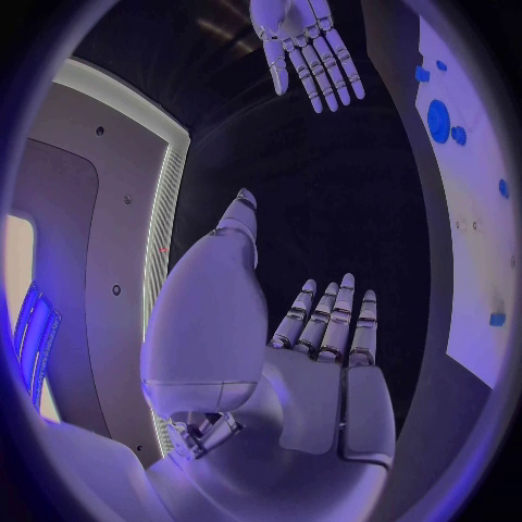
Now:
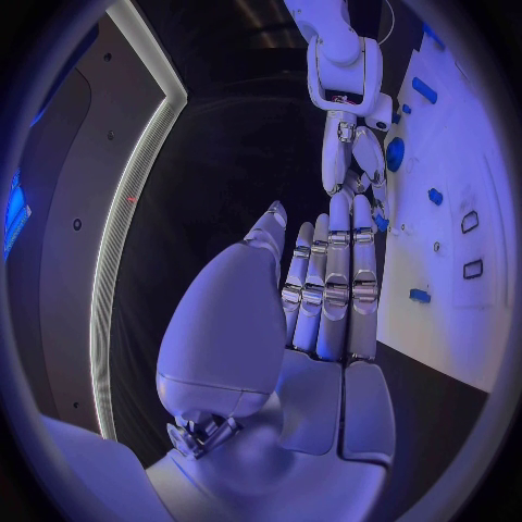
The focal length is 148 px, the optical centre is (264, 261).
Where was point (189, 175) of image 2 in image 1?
[212, 210]
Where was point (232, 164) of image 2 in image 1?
[251, 185]
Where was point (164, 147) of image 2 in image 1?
[181, 190]
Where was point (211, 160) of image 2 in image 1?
[229, 188]
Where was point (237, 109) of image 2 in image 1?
[240, 126]
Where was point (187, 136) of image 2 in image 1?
[200, 172]
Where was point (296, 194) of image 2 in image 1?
[326, 193]
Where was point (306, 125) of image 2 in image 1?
[314, 113]
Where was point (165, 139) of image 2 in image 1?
[180, 183]
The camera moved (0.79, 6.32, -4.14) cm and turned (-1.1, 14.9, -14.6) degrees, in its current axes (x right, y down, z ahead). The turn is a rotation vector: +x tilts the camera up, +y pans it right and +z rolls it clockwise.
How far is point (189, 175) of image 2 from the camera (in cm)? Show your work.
Match in image 1: (212, 210)
Lens distortion: too large to triangulate
Depth by eye ~ 83.3 cm
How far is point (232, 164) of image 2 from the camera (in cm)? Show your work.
Match in image 1: (251, 185)
Lens distortion: too large to triangulate
Depth by eye ~ 74.9 cm
